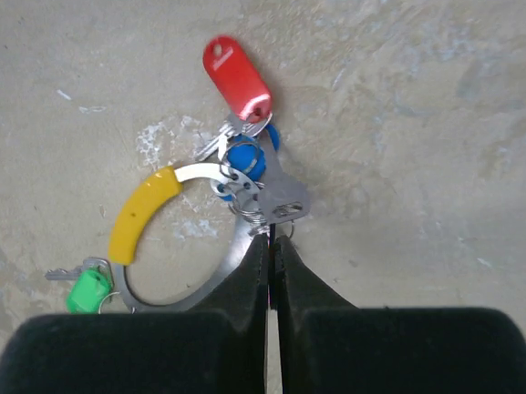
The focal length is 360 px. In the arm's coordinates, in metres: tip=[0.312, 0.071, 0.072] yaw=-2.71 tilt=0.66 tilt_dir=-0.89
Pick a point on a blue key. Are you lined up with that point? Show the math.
Blue key: at (250, 157)
Going straight down, the gripper lands at: (283, 219)
Gap right in the picture ≈ -0.021 m
Gap up in the picture ≈ 0.028 m
Picture right, in the arm's axes = (cos(yaw), sin(yaw)) = (cos(-2.71), sin(-2.71)) = (-0.908, -0.418)
Picture up, in the arm's axes = (-sin(yaw), cos(yaw)) = (0.418, -0.908)
Move = gap right * picture right + gap up * picture up = -0.021 * (-0.908, -0.418) + 0.028 * (0.418, -0.908) = (0.031, -0.017) m
New position = tip + move = (0.312, 0.071) + (0.031, -0.017) = (0.343, 0.054) m
Distance to move = sqrt(0.031^2 + (-0.017)^2) = 0.035 m
Lined up (within 0.02 m)? 0.035 >= 0.02, so no
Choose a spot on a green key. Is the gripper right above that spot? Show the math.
Green key: at (90, 291)
Going straight down, the gripper lands at: (283, 219)
Gap right in the picture ≈ -0.136 m
Gap up in the picture ≈ -0.065 m
Picture right, in the arm's axes = (cos(yaw), sin(yaw)) = (cos(-2.71), sin(-2.71)) = (-0.908, -0.418)
Picture up, in the arm's axes = (-sin(yaw), cos(yaw)) = (0.418, -0.908)
Move = gap right * picture right + gap up * picture up = -0.136 * (-0.908, -0.418) + (-0.065) * (0.418, -0.908) = (0.096, 0.116) m
New position = tip + move = (0.312, 0.071) + (0.096, 0.116) = (0.408, 0.187) m
Distance to move = sqrt(0.096^2 + 0.116^2) = 0.151 m
Lined up (within 0.02 m)? 0.151 >= 0.02, so no
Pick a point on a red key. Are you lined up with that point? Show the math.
Red key: at (238, 77)
Going straight down, the gripper lands at: (283, 219)
Gap right in the picture ≈ -0.025 m
Gap up in the picture ≈ 0.069 m
Picture right, in the arm's axes = (cos(yaw), sin(yaw)) = (cos(-2.71), sin(-2.71)) = (-0.908, -0.418)
Picture up, in the arm's axes = (-sin(yaw), cos(yaw)) = (0.418, -0.908)
Move = gap right * picture right + gap up * picture up = -0.025 * (-0.908, -0.418) + 0.069 * (0.418, -0.908) = (0.052, -0.052) m
New position = tip + move = (0.312, 0.071) + (0.052, -0.052) = (0.364, 0.019) m
Distance to move = sqrt(0.052^2 + (-0.052)^2) = 0.074 m
Lined up (within 0.02 m)? 0.074 >= 0.02, so no
